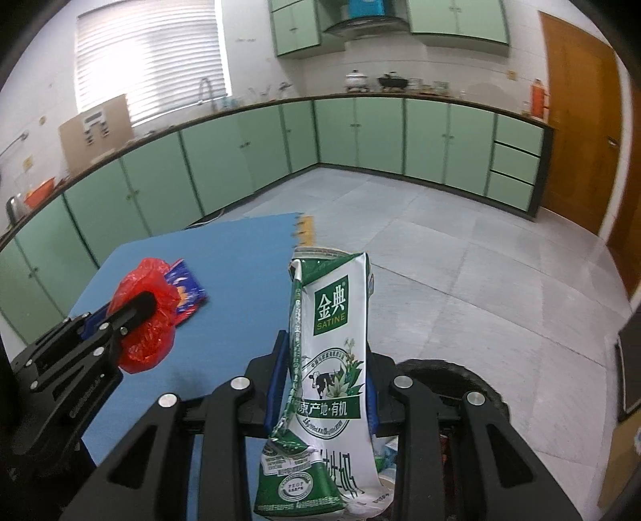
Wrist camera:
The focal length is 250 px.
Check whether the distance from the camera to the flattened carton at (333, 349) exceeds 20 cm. No
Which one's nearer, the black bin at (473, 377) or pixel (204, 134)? The black bin at (473, 377)
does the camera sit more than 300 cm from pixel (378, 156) No
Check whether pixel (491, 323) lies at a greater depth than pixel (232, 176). No
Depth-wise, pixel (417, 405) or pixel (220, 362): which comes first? Pixel (417, 405)
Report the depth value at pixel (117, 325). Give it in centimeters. About 10.1 cm
